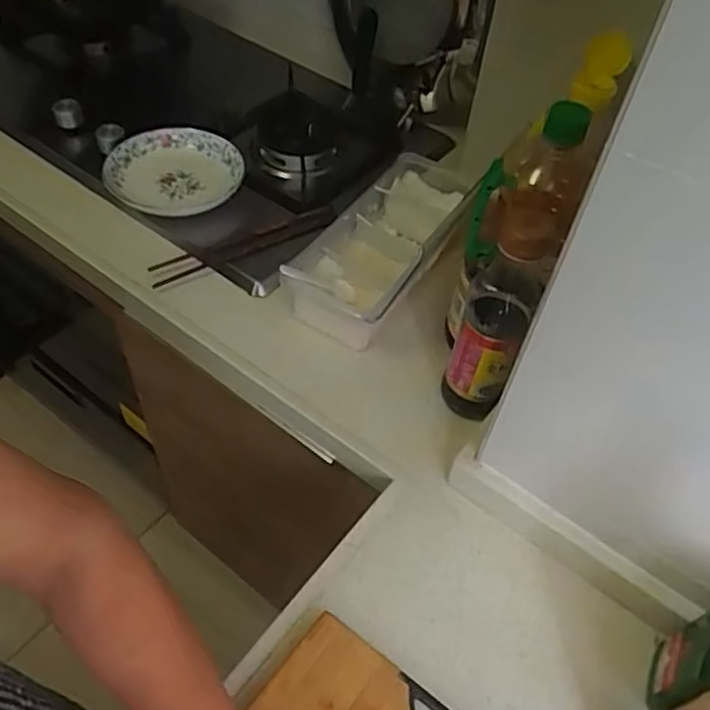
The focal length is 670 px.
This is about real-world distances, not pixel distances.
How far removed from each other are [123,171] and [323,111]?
375mm

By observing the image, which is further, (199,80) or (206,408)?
(199,80)

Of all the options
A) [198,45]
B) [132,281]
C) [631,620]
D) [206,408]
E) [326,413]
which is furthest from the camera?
[198,45]

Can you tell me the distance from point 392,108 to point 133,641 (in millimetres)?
903

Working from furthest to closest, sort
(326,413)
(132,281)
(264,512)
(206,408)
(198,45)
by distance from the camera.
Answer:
(198,45) > (264,512) > (206,408) > (132,281) > (326,413)

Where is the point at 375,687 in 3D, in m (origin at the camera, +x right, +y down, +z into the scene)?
(0.015, 0.253, 0.508)

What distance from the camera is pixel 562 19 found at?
2.761 feet

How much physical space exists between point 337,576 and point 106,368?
1208 millimetres

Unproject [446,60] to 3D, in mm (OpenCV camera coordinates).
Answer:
(144, -462, 1047)

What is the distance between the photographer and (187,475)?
112.4 cm

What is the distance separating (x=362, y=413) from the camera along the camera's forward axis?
2.282 feet

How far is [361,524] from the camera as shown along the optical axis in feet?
2.036

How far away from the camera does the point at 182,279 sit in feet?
2.647

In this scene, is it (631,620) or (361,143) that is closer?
(631,620)

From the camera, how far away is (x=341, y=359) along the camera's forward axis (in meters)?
0.743

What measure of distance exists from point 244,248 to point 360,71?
0.444 meters

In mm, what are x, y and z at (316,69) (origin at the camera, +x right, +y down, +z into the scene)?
(-67, -495, 1158)

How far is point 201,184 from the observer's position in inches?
35.75

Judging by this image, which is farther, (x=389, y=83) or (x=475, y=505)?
(x=389, y=83)

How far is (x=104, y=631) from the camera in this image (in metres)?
0.413

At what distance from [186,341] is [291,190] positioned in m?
0.304

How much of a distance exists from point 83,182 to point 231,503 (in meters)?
0.540

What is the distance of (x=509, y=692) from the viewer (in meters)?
0.536
